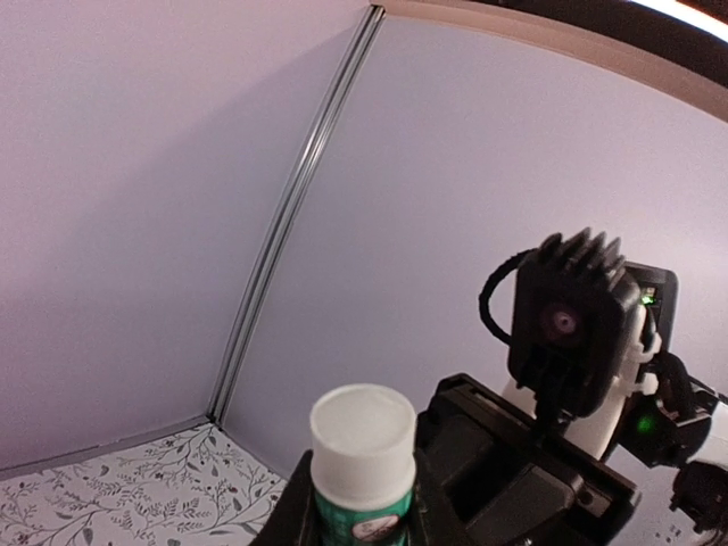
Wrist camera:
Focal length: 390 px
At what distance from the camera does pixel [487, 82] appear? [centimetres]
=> 61.5 centimetres.
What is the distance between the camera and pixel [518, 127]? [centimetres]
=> 59.3 centimetres.
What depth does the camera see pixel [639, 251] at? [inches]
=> 20.0 inches.
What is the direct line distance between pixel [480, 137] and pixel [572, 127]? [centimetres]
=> 16.3 centimetres.
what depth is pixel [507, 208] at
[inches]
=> 23.4 inches.
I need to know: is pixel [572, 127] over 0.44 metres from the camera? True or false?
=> True.
